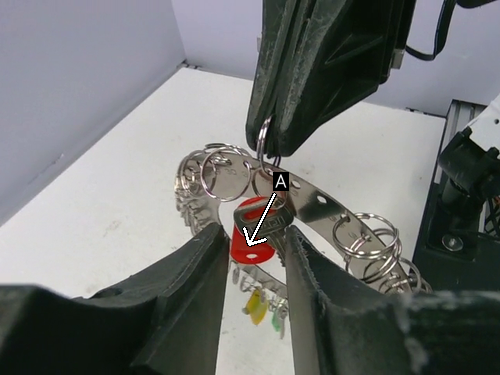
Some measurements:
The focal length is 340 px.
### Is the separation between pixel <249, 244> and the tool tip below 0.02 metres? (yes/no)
Yes.

